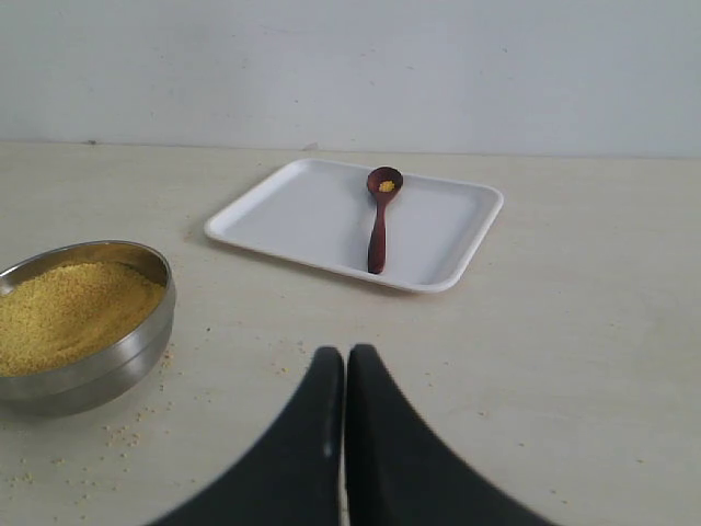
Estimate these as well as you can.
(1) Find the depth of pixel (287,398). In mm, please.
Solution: Approx. 359 mm
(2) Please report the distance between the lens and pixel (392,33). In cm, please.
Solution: Approx. 60.4 cm
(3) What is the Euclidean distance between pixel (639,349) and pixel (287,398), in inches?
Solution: Approx. 9.6 in
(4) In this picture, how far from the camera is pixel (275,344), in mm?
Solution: Approx. 403 mm
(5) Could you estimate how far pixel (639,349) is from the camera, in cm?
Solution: Approx. 37.7 cm
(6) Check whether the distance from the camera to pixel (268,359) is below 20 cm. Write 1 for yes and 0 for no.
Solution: 0
